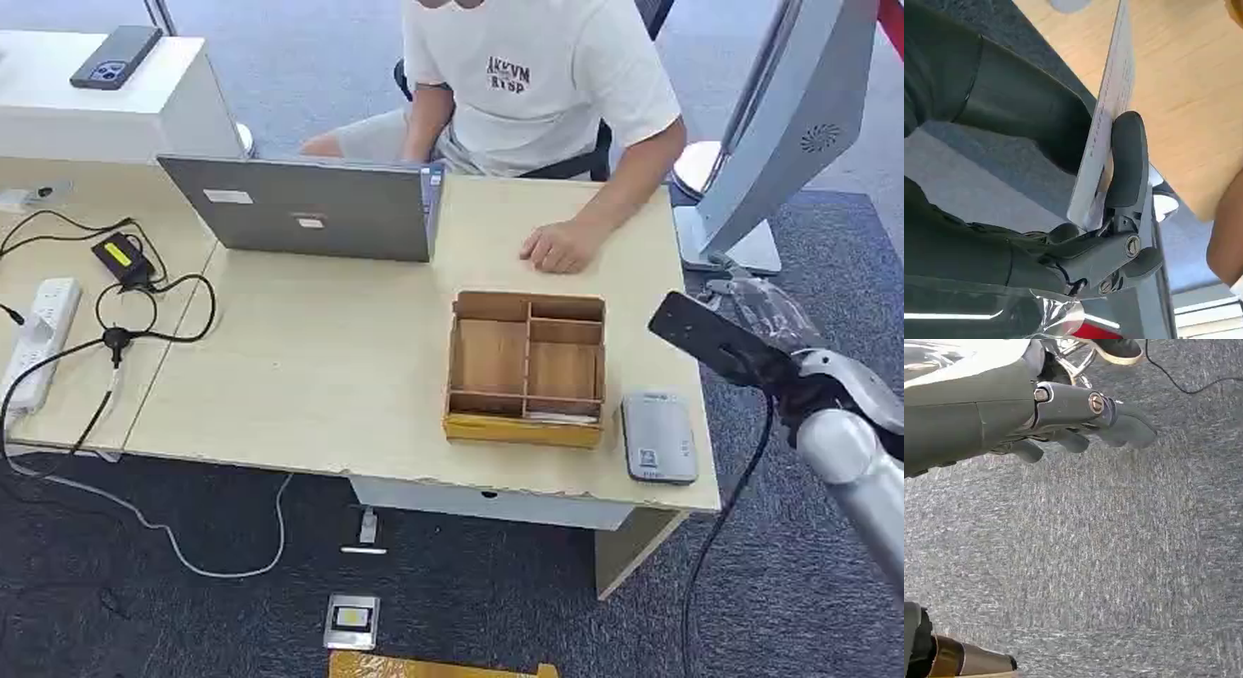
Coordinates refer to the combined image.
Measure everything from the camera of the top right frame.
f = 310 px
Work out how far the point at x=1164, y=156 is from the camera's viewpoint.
44.5 cm.
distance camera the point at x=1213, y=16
28.3 cm.
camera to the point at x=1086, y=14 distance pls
29.1 cm.
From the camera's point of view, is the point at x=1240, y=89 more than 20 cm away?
Yep.
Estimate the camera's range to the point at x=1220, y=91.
35.1 cm.
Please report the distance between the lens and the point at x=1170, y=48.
31.2 cm.
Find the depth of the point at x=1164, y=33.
30.0 cm.
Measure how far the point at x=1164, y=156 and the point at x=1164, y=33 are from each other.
19.3 cm.
